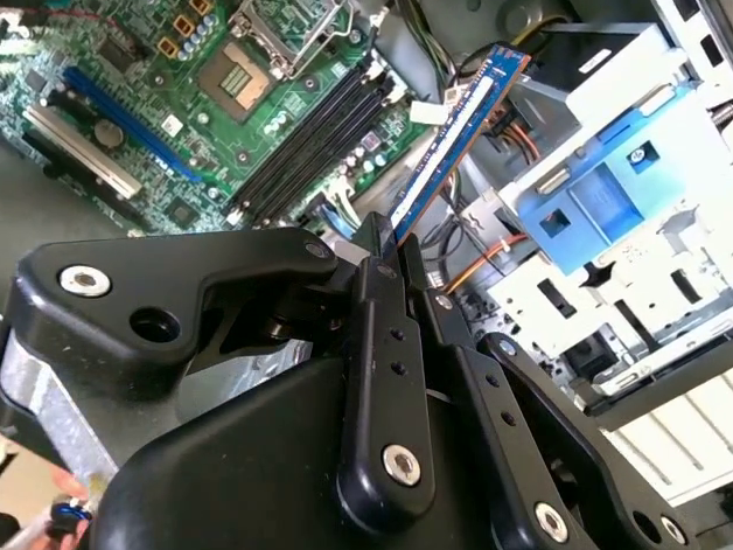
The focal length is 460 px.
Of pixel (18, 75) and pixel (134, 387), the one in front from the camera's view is pixel (134, 387).
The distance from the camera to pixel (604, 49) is 0.198 m.
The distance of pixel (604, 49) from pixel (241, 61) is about 0.228 m.
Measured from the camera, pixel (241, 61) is 0.315 m away.
